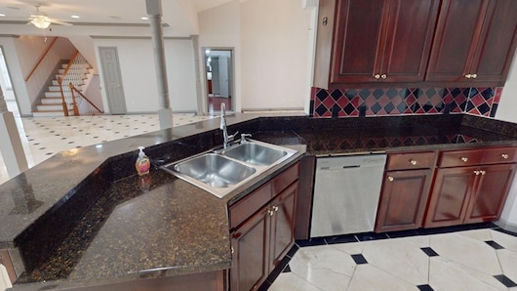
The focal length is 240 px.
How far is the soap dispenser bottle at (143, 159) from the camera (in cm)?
145.2
